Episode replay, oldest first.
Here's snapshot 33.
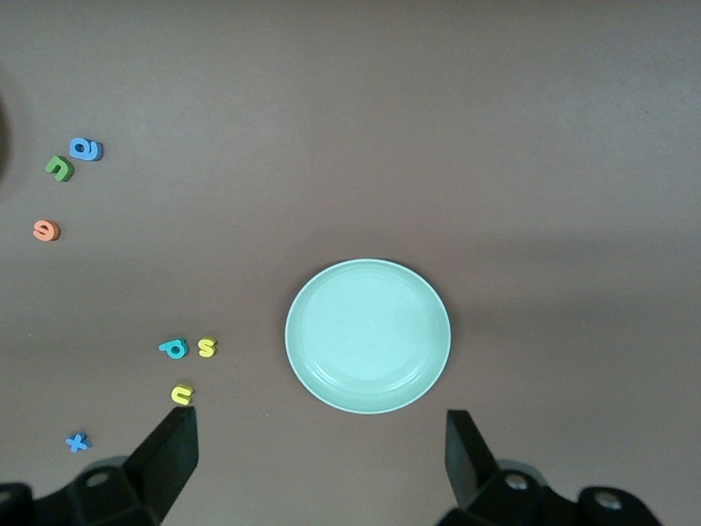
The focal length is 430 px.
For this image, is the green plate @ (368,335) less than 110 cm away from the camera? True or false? true
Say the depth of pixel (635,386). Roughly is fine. roughly 53 cm
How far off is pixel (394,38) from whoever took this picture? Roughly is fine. roughly 46 cm
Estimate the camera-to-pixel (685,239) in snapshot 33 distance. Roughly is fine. roughly 49 cm
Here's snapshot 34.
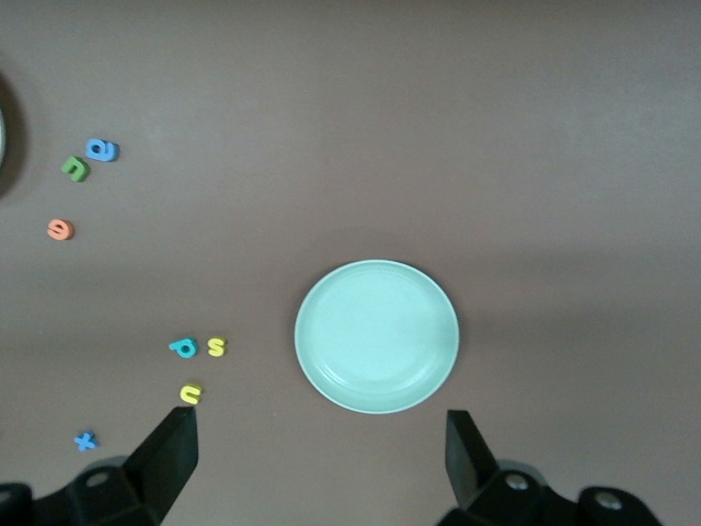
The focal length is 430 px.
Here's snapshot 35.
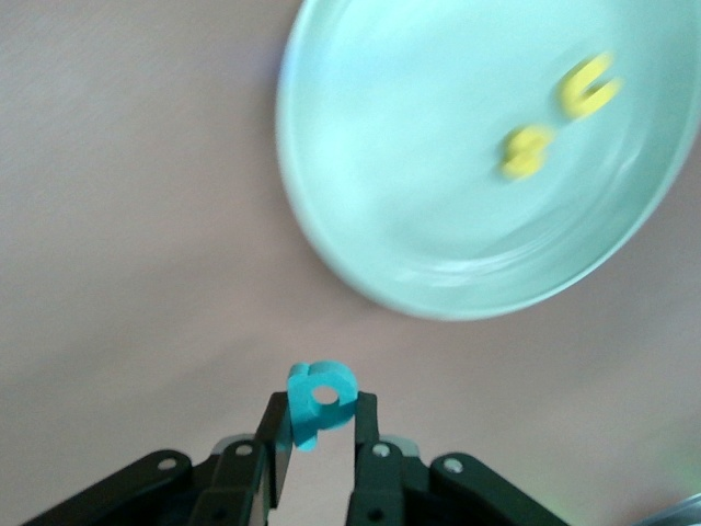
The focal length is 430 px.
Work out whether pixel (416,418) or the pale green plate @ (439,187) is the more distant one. pixel (416,418)
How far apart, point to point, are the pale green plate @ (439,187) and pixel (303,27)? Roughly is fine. roughly 10 cm
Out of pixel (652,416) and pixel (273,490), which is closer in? pixel (273,490)
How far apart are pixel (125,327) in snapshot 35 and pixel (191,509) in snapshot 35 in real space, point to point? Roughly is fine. roughly 16 cm
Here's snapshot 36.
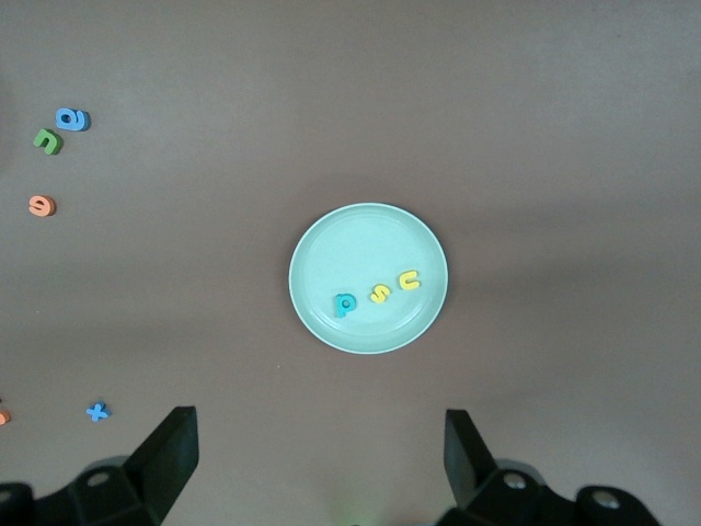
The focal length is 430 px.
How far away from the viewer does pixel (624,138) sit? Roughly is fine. roughly 51 cm
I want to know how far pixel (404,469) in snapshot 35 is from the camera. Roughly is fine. roughly 11 cm
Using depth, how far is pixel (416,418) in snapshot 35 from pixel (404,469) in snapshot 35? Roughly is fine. roughly 19 cm
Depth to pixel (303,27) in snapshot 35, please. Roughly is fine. roughly 16 cm
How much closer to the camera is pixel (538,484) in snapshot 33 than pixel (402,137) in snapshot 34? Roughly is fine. 39 cm
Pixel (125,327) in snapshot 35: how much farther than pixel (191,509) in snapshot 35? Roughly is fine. roughly 13 cm
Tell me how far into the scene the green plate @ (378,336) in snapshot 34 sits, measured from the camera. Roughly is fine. roughly 54 cm
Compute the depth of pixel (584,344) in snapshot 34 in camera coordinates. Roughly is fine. roughly 53 cm
